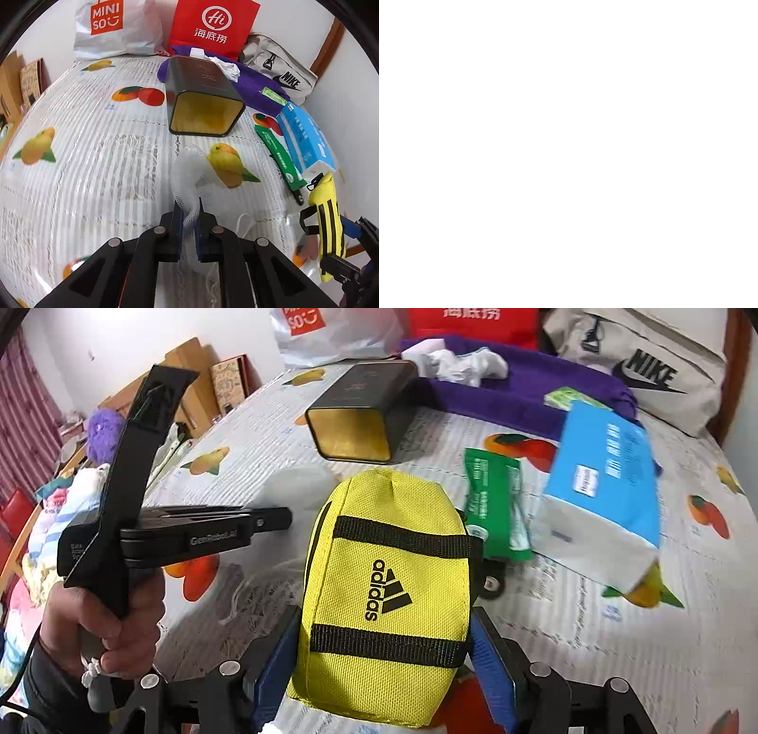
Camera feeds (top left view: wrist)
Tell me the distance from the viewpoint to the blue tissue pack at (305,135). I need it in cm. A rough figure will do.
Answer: 18 cm
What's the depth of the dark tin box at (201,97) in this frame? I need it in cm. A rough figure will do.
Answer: 13 cm
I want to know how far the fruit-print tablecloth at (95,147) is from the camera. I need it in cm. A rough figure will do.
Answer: 14 cm
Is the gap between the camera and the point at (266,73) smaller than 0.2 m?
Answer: no
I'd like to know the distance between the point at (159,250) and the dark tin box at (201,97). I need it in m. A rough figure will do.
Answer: 0.13 m
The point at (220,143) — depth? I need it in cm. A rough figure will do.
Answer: 18 cm
